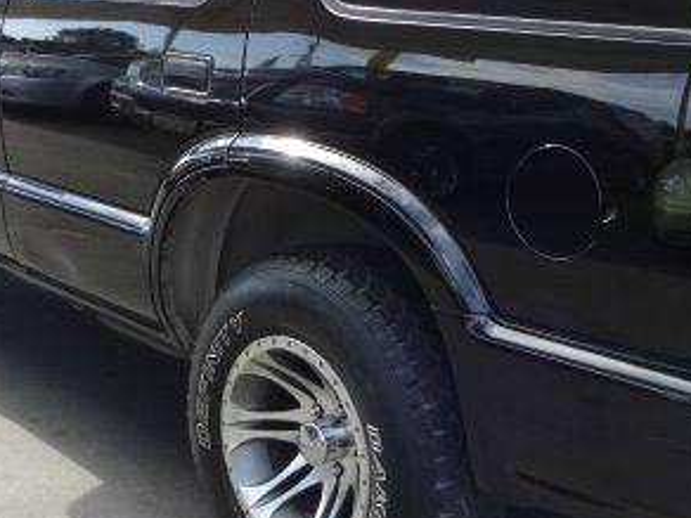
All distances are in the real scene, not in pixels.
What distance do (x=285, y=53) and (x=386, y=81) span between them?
314mm

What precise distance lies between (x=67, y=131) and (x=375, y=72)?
3.82 feet

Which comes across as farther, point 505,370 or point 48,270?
point 48,270

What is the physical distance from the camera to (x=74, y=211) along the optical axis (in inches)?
120

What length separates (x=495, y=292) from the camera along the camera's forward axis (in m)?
2.03

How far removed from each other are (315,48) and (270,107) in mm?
168

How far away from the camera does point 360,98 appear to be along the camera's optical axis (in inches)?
86.3

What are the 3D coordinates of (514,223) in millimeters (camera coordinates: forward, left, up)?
(1965, -300, 62)

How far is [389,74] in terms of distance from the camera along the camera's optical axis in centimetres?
214

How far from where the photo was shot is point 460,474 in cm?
219

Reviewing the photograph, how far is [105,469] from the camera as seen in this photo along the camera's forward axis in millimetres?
3317

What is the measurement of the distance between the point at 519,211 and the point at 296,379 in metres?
0.72

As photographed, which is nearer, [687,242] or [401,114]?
[687,242]

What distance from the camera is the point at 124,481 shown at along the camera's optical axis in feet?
10.6

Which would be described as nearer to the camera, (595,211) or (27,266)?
(595,211)

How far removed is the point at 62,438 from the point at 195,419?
39.3 inches

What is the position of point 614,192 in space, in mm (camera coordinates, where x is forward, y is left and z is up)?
(1826, -446, 109)

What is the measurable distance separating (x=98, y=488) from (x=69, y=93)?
109 centimetres

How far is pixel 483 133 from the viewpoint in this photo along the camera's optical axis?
1.99 m

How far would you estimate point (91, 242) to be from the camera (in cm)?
303

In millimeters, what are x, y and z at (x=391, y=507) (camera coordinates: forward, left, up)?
(2200, -91, -478)

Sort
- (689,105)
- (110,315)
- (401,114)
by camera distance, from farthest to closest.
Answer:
(110,315), (401,114), (689,105)

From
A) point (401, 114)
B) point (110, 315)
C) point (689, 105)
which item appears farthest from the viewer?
point (110, 315)
